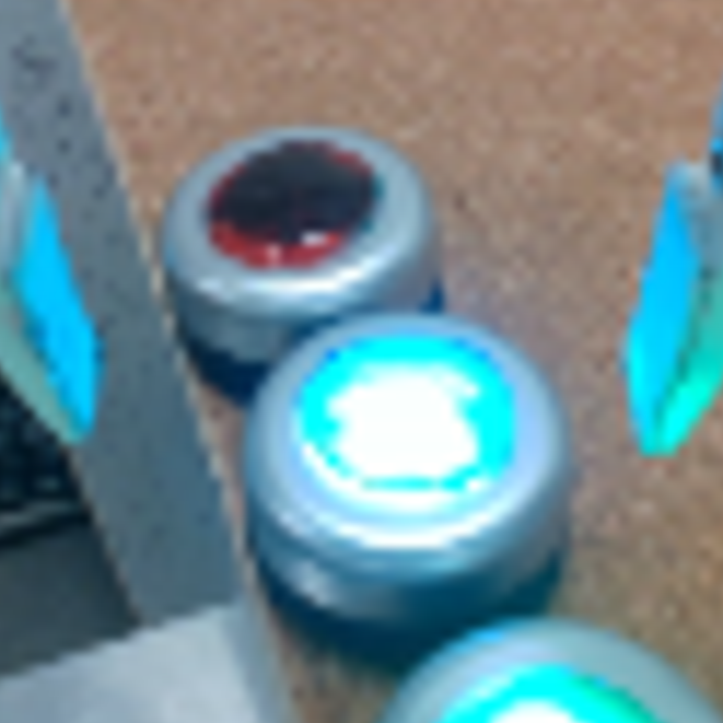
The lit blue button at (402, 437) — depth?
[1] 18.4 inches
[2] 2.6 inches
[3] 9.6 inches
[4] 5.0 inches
3
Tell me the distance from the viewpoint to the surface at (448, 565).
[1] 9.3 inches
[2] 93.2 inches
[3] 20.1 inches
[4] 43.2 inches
1
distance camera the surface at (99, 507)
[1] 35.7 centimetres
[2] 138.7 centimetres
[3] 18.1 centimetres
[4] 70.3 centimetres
2
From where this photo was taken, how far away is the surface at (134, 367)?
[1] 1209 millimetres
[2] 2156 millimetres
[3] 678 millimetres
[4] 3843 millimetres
1
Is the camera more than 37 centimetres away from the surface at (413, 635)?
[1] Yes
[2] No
2
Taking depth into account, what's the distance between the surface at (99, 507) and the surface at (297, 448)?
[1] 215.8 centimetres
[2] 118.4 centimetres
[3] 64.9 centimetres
2
